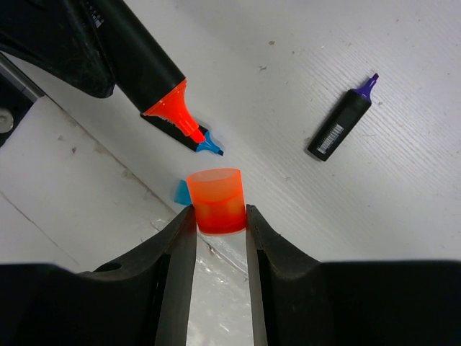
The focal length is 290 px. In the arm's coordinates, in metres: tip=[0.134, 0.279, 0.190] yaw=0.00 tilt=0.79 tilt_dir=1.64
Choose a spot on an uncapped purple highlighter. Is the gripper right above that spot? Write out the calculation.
Uncapped purple highlighter: pixel (342, 122)
Spot straight below the gripper: (221, 211)
Gap right in the image ≈ 0.107 m
Gap up in the image ≈ 0.059 m
Image right, in the arm's axes = (cos(yaw), sin(yaw)) = (cos(0.00), sin(0.00)) = (1.000, 0.000)
Image up, in the arm's axes = (-sin(yaw), cos(yaw)) = (0.000, 1.000)
Move = gap right * image right + gap up * image up = 0.107 * (1.000, 0.000) + 0.059 * (0.000, 1.000) = (0.107, 0.059) m
Target = tip + move = (0.134, 0.279) + (0.107, 0.059) = (0.241, 0.338) m
Distance to move = sqrt(0.107^2 + 0.059^2) = 0.122 m
Lined up (within 0.02 m)? 0.122 >= 0.02, so no
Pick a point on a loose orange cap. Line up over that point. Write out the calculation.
Loose orange cap: pixel (216, 200)
Spot straight below the gripper: (221, 211)
Gap right in the image ≈ 0.000 m
Gap up in the image ≈ 0.009 m
Image right, in the arm's axes = (cos(yaw), sin(yaw)) = (cos(0.00), sin(0.00)) = (1.000, 0.000)
Image up, in the arm's axes = (-sin(yaw), cos(yaw)) = (0.000, 1.000)
Move = gap right * image right + gap up * image up = 0.000 * (1.000, 0.000) + 0.009 * (0.000, 1.000) = (0.000, 0.009) m
Target = tip + move = (0.134, 0.279) + (0.000, 0.009) = (0.134, 0.288) m
Distance to move = sqrt(0.000^2 + 0.009^2) = 0.009 m
Lined up before the move (within 0.02 m)? 0.009 < 0.02, so yes
